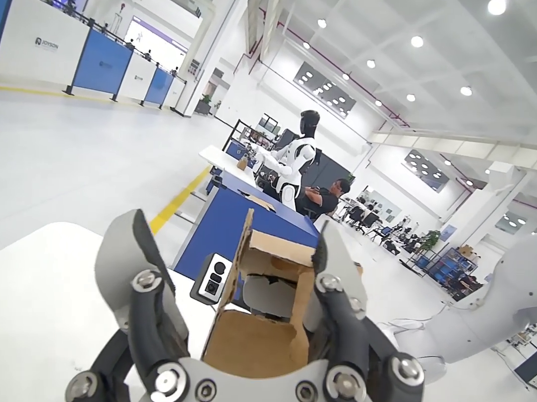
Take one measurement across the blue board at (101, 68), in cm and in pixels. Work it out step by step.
Real span ≈ 84.0 cm
Edge pixels: (95, 89), (111, 40)
Apparent span = √((111 − 95)² + (89 − 40)²) = 52 px
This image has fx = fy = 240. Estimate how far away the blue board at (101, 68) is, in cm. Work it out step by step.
Distance = focal length × real span ÷ apparent span = 240 × 84.0 ÷ 52 = 387.7 cm
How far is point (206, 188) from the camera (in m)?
3.420
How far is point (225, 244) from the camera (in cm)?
116.9
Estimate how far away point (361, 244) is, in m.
6.150
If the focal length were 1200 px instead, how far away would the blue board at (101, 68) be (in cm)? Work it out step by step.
Distance = focal length × real span ÷ apparent span = 1200 × 84.0 ÷ 52 = 1938.5 cm
